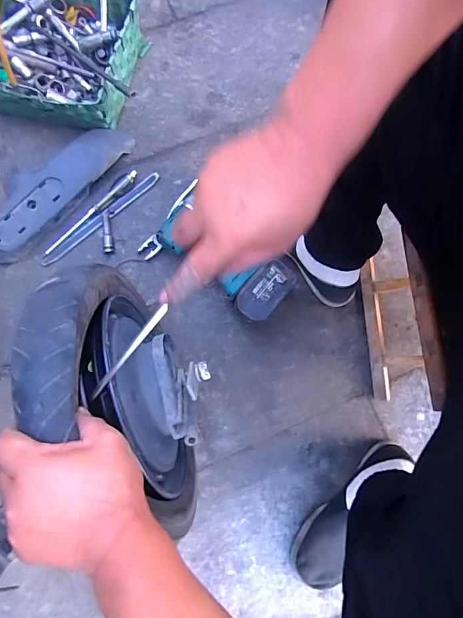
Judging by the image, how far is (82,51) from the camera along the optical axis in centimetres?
74.0

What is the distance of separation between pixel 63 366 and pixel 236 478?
1.457 feet

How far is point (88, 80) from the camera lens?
0.77m

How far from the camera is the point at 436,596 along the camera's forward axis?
289 millimetres

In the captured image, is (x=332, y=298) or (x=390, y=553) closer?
(x=390, y=553)

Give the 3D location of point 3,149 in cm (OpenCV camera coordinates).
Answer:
(-48.4, -33.8, 76.3)

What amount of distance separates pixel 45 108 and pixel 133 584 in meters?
0.79

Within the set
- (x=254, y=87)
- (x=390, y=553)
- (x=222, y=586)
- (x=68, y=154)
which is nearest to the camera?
(x=390, y=553)

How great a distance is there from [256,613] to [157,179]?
0.81 meters

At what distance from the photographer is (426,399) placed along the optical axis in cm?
71.0

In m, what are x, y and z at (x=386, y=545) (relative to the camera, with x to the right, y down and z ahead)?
(0.131, 0.201, 0.329)

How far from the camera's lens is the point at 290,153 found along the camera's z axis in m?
0.26

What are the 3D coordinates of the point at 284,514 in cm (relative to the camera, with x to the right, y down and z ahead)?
(9.1, 35.7, 66.5)

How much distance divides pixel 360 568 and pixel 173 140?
0.78 m

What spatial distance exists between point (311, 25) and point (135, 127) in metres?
0.48

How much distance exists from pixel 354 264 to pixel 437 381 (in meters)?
0.21

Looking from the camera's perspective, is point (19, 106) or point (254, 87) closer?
point (19, 106)

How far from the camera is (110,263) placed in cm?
72.4

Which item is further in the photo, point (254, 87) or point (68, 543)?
point (254, 87)

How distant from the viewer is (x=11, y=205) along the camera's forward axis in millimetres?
686

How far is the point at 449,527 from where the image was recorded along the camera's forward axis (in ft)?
1.06

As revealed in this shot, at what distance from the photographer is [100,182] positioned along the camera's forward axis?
747 millimetres

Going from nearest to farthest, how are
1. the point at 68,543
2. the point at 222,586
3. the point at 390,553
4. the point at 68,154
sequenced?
the point at 68,543
the point at 390,553
the point at 222,586
the point at 68,154
